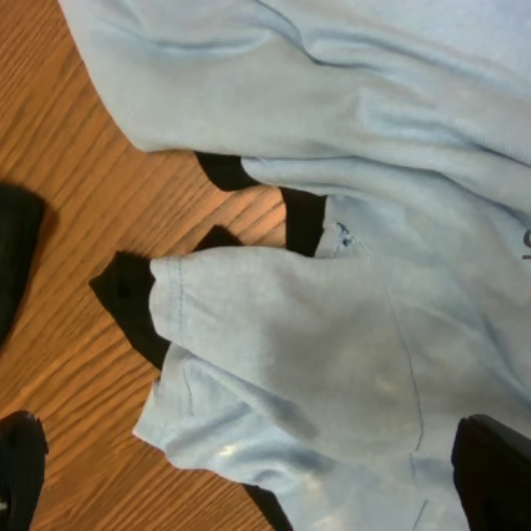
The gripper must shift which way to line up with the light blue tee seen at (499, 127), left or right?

Right

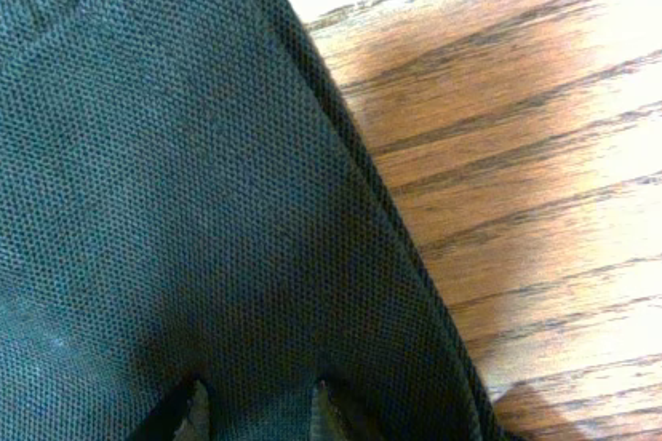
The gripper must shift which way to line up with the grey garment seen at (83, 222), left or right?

Left

